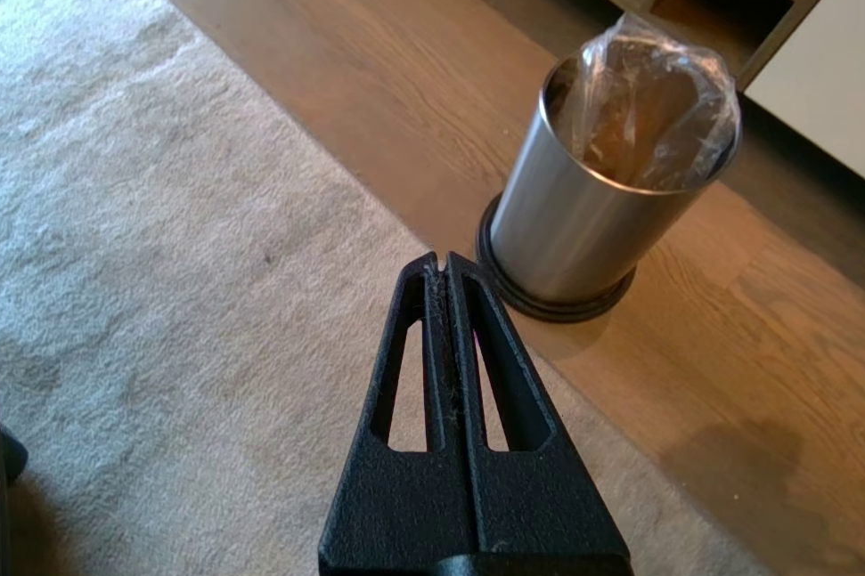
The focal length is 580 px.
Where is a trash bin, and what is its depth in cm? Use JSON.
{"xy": [630, 145], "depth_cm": 66.6}
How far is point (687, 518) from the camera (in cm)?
71.7
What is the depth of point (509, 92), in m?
0.971
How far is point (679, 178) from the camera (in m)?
0.605
